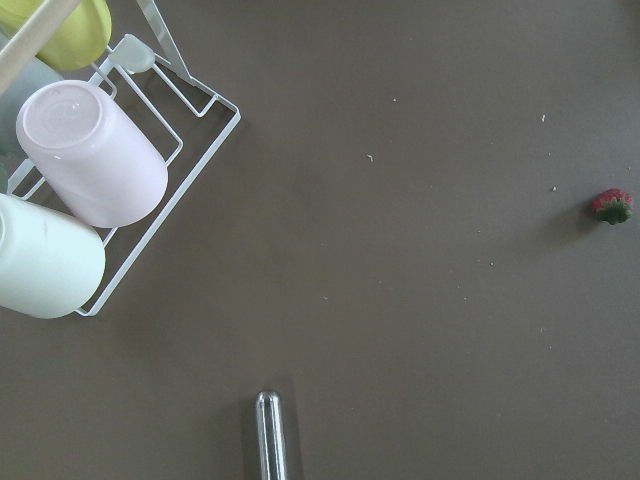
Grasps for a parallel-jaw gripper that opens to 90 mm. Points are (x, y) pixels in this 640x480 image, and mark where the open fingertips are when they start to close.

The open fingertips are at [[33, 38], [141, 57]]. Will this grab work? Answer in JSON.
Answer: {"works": false, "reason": "finger_hits_object"}

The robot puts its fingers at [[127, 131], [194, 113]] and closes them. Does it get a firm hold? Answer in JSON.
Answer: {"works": false, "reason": "misses"}

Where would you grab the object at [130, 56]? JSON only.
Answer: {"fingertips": [[91, 81], [198, 69]]}

